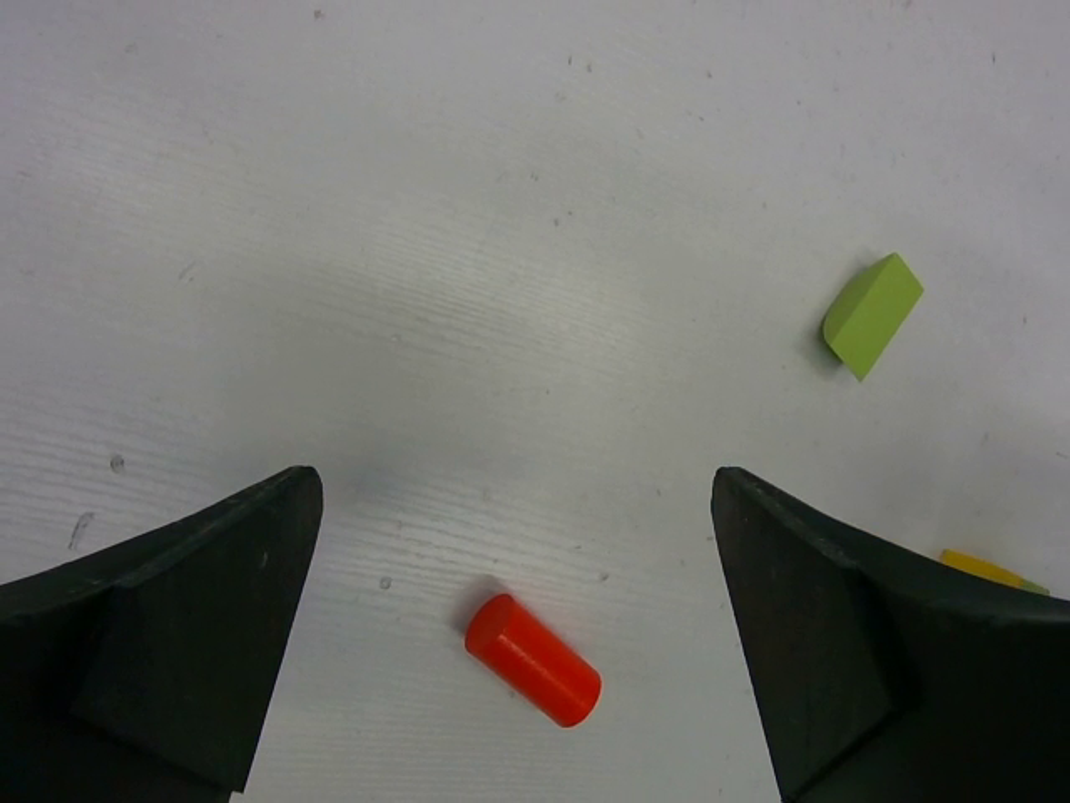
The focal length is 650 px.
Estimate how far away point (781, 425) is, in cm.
28.1
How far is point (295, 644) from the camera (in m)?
0.218
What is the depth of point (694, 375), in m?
0.264
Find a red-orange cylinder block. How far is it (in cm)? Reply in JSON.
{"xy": [507, 636], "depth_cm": 22.3}
